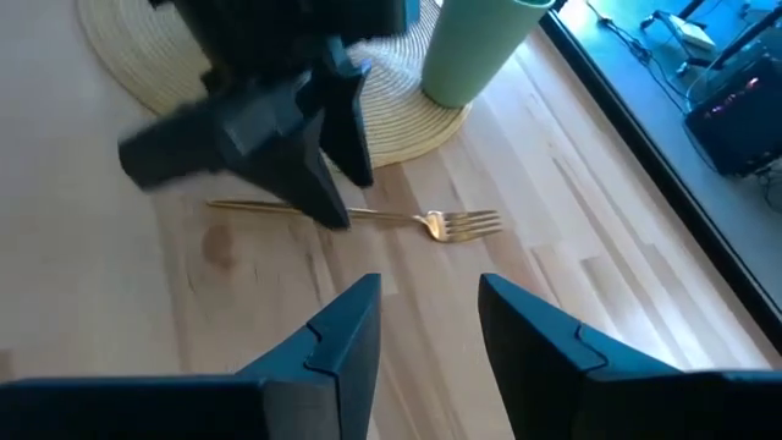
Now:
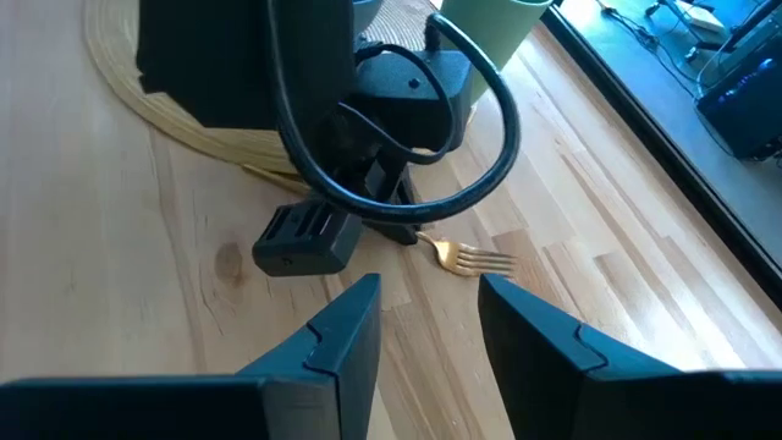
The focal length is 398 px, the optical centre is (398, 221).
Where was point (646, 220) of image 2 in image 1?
[632, 227]
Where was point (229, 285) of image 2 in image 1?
[216, 268]
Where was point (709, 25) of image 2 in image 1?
[701, 42]
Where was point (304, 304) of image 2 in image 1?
[292, 288]
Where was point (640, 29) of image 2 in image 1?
[634, 42]
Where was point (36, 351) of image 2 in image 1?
[12, 327]
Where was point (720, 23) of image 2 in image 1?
[711, 41]
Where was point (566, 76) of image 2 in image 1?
[561, 81]
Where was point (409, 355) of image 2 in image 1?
[394, 348]
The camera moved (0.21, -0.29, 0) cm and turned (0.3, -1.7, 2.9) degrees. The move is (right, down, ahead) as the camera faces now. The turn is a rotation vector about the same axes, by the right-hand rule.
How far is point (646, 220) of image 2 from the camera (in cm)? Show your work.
Same point in image 1: (632, 227)
Lens distortion: small
With the camera's turn undone = (632, 227) rotated by (-0.3, 1.7, -2.9) degrees = (648, 217)
Shift in y = 217 − 220 = -3 px, too small to triangulate
Depth by eye ≈ 39.7 cm
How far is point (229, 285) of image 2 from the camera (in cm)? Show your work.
Same point in image 1: (216, 268)
Lens distortion: small
With the camera's turn undone = (216, 268) rotated by (-0.3, 1.7, -2.9) degrees = (233, 278)
Shift in y = 278 − 285 = -7 px, too small to triangulate
Depth by eye ≈ 24.2 cm
